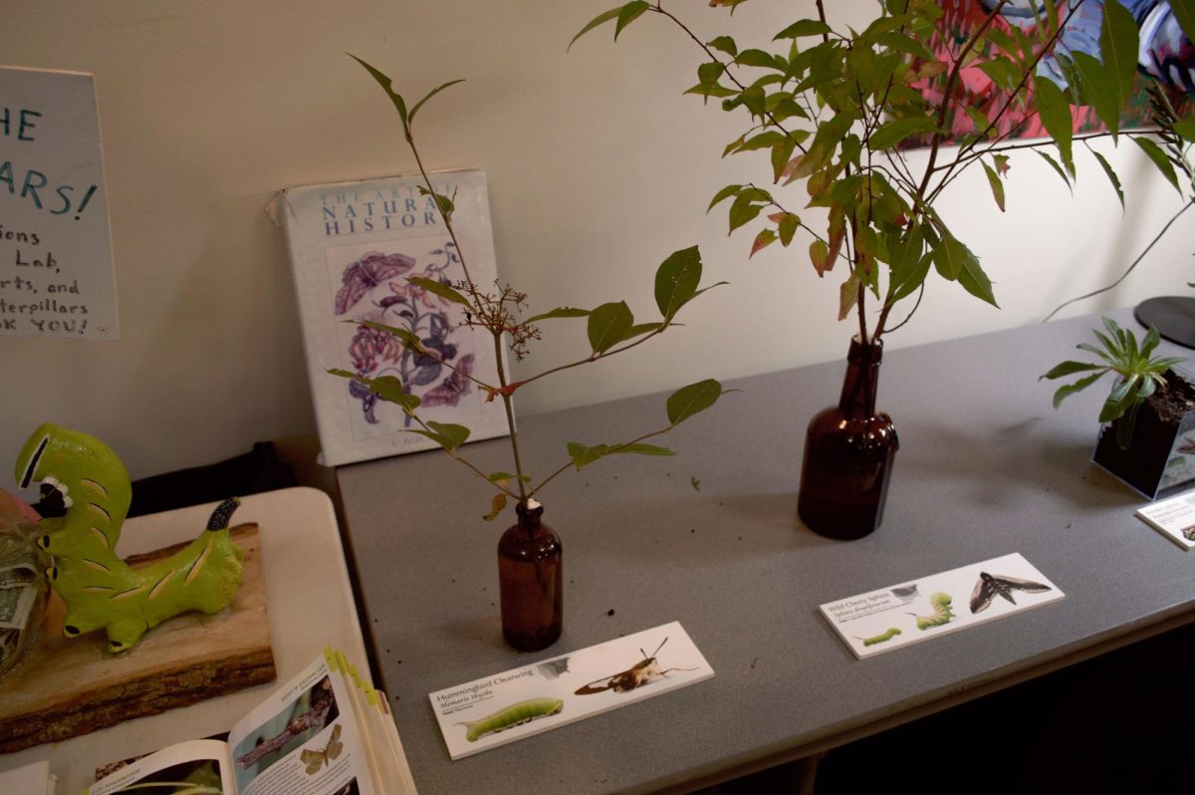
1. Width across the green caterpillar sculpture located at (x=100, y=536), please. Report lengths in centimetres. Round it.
roughly 22cm
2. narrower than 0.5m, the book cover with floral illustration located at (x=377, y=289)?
yes
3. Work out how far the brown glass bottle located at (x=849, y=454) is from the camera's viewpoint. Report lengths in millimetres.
roughly 1234mm
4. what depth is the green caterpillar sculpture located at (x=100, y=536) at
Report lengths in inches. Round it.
roughly 42in
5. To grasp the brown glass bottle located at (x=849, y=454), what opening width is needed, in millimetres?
roughly 88mm
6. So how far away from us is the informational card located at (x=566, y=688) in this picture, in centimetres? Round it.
roughly 108cm
